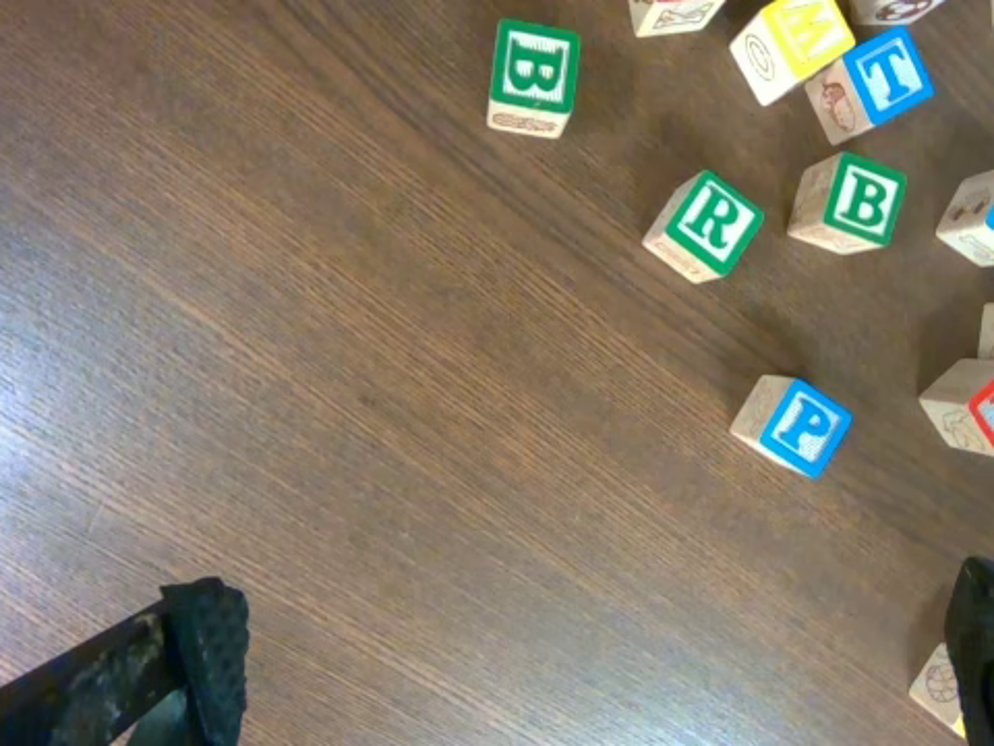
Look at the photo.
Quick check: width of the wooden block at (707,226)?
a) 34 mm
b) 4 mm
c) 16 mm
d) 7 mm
a
